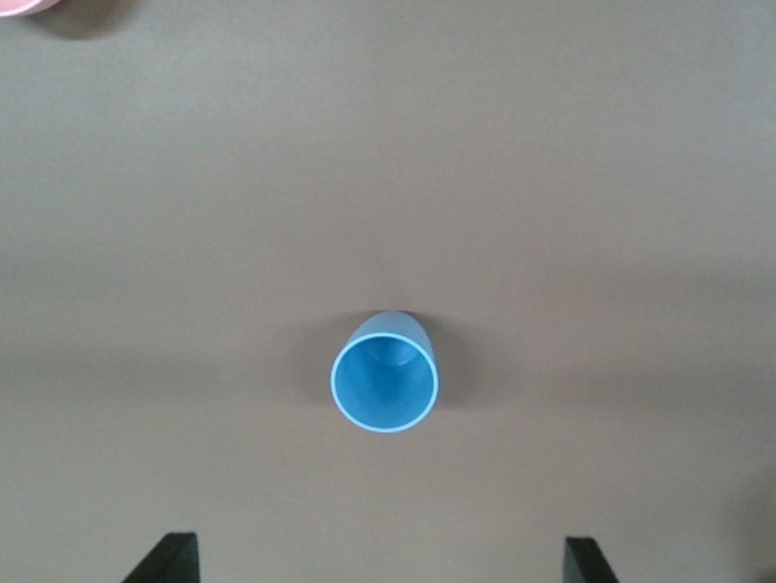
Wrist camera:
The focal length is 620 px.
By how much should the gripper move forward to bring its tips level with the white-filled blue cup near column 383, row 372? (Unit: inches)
around 15.2 inches

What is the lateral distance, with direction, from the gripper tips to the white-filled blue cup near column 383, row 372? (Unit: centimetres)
left 2.5 centimetres

